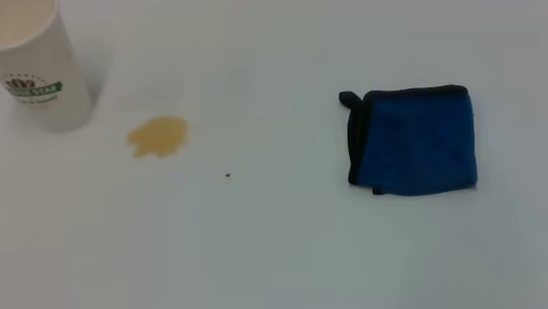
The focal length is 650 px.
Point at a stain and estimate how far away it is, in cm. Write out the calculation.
Position in the image: (160, 137)
Edges: (126, 138), (187, 135)
Size in the image = sqrt((187 - 126)^2 + (138 - 135)^2) = 61 px
True size: about 5.8 cm
Depth = focal length * true size / size in the image = 650 * 5.8 / 61 = 61.8 cm
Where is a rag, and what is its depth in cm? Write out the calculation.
Position in the image: (414, 140)
Edges: (348, 145), (473, 138)
Size in the image = sqrt((473 - 348)^2 + (145 - 138)^2) = 125 px
True size: about 11.3 cm
Depth = focal length * true size / size in the image = 650 * 11.3 / 125 = 58.8 cm
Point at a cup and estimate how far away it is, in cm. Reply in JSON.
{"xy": [33, 59], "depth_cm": 54.4}
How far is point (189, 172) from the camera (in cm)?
60.0
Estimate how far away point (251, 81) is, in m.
0.65
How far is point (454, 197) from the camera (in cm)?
56.7
